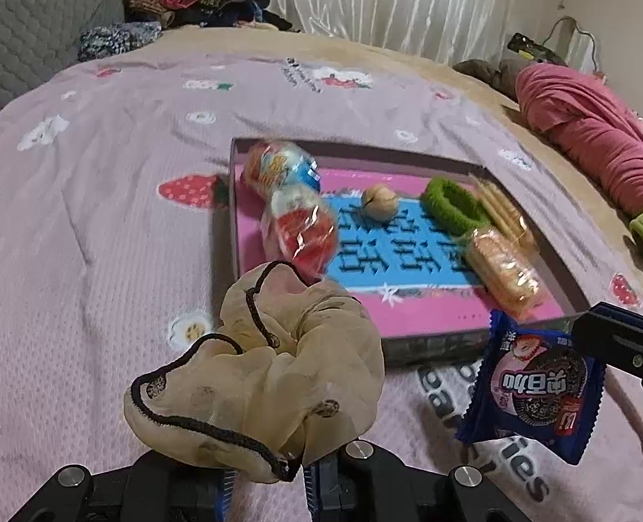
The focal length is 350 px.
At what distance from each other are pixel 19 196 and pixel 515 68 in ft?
6.01

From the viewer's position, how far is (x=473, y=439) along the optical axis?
6.85 inches

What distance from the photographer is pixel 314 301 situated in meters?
0.11

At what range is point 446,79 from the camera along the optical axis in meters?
1.14

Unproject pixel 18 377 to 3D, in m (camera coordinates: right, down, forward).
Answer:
(-0.175, 0.066, 0.142)

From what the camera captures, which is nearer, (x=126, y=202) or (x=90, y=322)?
(x=90, y=322)

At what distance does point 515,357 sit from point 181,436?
16.7 cm

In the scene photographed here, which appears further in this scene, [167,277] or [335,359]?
[167,277]

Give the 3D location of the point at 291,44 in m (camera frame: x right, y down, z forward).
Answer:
(-0.078, -0.756, 1.067)

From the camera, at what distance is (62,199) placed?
26.3 centimetres

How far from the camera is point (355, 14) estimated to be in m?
2.20

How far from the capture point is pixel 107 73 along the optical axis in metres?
0.53

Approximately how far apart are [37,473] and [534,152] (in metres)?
0.94

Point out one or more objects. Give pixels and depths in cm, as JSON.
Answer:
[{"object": "pink strawberry-print bedspread", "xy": [20, 271], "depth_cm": 19.5}]

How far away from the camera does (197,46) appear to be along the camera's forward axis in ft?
2.98

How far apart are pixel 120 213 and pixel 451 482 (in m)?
0.30

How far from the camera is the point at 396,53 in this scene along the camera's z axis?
1.37 m

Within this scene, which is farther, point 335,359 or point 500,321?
point 500,321
